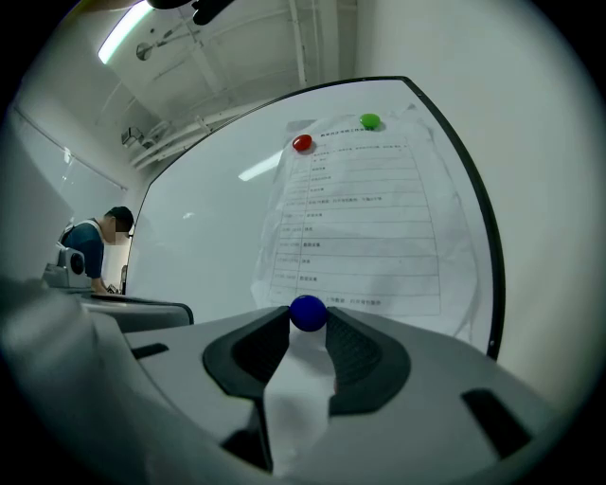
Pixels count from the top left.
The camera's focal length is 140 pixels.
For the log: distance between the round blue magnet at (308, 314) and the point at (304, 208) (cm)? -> Around 10.6 cm, point to point.
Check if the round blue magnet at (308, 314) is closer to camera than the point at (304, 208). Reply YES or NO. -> YES.
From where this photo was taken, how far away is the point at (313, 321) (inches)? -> Around 4.4 in.
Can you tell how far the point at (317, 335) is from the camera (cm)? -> 12.0 cm, roughly.
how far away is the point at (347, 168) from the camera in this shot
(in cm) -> I'd estimate 15.1 cm.
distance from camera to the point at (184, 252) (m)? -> It's roughly 0.219 m from the lens.
